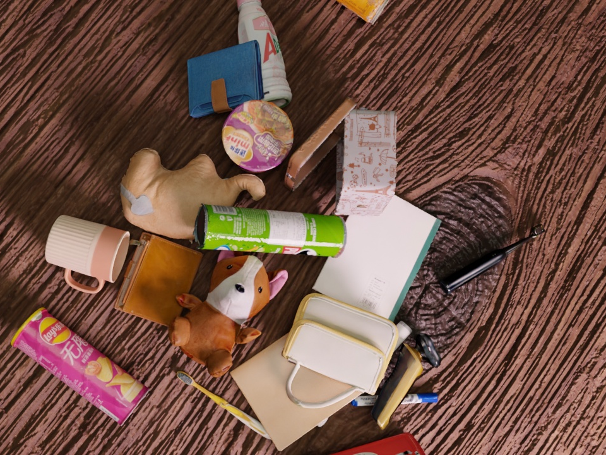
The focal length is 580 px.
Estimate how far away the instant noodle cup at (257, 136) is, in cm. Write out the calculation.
Edges: (257, 100), (257, 173)
Real span ≈ 11.8 cm
Span in pixels = 173 − 100 = 73 px
Depth = focal length × real span ÷ span in pixels = 580 × 11.8 ÷ 73 = 93.8 cm
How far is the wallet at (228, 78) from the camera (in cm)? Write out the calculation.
Edges: (188, 90), (261, 69)
Real span ≈ 12.4 cm
Span in pixels = √((261 − 188)² + (90 − 69)²) = 76 px
Depth = focal length × real span ÷ span in pixels = 580 × 12.4 ÷ 76 = 94.6 cm
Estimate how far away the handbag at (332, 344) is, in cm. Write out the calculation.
Edges: (345, 303), (305, 408)
Real span ≈ 17.7 cm
Span in pixels = √((345 − 305)² + (408 − 303)²) = 112 px
Depth = focal length × real span ÷ span in pixels = 580 × 17.7 ÷ 112 = 91.7 cm
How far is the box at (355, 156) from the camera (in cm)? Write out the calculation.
Edges: (348, 98), (348, 215)
Real span ≈ 18.1 cm
Span in pixels = 215 − 98 = 117 px
Depth = focal length × real span ÷ span in pixels = 580 × 18.1 ÷ 117 = 89.7 cm
